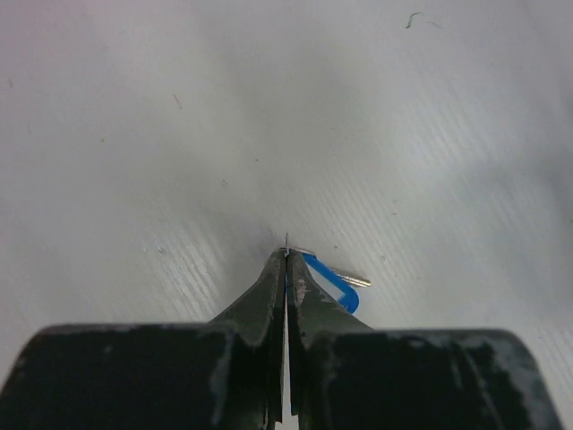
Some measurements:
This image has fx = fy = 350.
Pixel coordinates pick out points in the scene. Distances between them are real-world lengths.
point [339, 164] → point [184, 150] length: 0.075 m
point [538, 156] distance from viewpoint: 0.182 m
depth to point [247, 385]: 0.046 m
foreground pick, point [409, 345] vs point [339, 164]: point [409, 345]
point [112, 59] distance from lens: 0.160 m
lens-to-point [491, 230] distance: 0.181 m
